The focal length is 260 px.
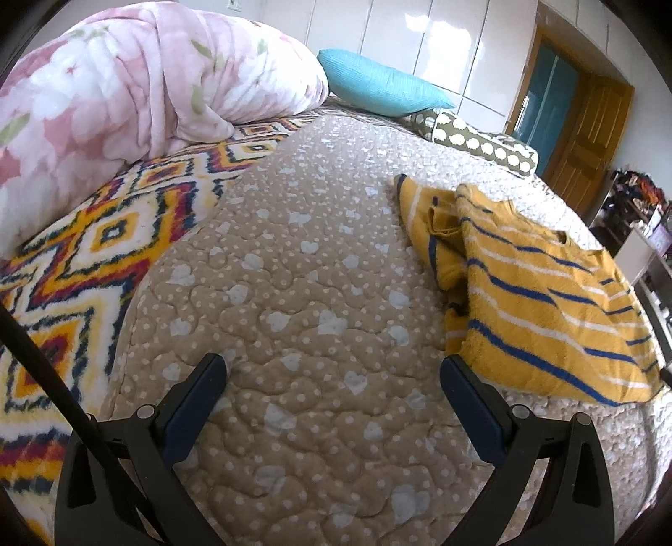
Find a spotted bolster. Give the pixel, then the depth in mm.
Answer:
(478, 139), 565 mm

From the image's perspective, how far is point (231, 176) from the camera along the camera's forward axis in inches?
9.73

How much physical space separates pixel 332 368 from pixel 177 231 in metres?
0.155

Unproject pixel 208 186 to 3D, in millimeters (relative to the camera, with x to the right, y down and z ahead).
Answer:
(-127, -96, 226)

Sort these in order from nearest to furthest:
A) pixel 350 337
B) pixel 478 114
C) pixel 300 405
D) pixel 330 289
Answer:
1. pixel 300 405
2. pixel 350 337
3. pixel 330 289
4. pixel 478 114

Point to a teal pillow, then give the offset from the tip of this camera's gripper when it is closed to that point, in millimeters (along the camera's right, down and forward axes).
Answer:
(377, 88), offset (120, -564, 426)

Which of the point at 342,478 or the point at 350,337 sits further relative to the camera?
the point at 350,337

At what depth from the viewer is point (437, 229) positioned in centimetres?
18.0

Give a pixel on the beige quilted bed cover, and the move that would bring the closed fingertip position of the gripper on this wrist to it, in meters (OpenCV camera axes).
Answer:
(303, 294), offset (-0.017, -0.028, 0.016)

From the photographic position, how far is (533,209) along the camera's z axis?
1.303 ft

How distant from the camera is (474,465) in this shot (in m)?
0.087

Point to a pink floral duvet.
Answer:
(126,93)

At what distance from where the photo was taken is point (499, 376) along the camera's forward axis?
0.334 ft

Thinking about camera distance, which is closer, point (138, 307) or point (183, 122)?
point (138, 307)

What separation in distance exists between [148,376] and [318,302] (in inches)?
3.92

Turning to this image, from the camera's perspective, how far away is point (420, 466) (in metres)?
0.086

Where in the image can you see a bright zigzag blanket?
(84, 261)

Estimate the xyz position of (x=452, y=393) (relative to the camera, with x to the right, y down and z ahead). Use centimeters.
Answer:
(4.9, 4.6, 9.2)

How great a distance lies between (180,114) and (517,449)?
1.332 feet

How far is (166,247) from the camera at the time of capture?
16.1cm

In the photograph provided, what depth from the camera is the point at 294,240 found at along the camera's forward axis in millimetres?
178

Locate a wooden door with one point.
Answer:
(587,139)

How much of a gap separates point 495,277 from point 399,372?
0.252ft
